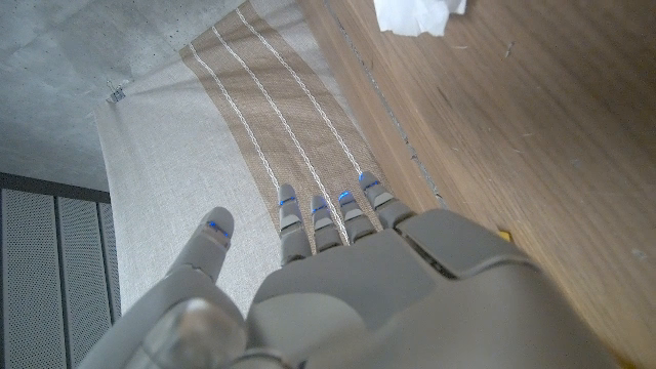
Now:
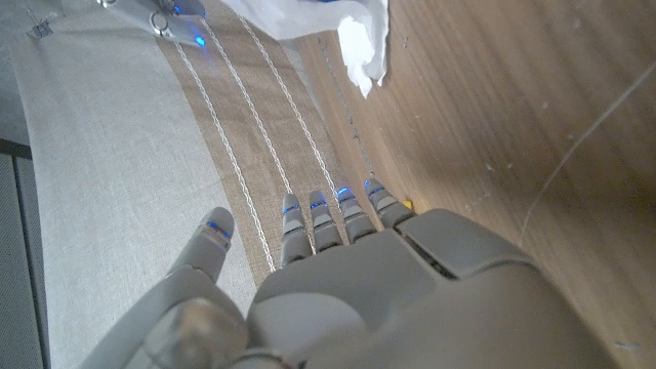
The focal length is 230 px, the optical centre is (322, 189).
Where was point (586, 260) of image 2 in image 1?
out of view
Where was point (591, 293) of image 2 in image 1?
out of view
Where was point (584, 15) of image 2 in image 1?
out of view
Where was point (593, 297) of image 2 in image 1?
out of view
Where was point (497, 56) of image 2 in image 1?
out of view
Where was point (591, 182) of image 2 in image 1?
out of view
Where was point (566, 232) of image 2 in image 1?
out of view
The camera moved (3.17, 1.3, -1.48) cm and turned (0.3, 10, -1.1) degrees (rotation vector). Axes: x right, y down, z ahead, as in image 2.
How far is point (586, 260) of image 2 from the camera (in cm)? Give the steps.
Match in image 1: out of view, so can't triangulate
Estimated depth ≈ 9.1 cm
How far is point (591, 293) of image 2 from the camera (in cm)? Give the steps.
Match in image 1: out of view, so can't triangulate
Estimated depth ≈ 9.4 cm
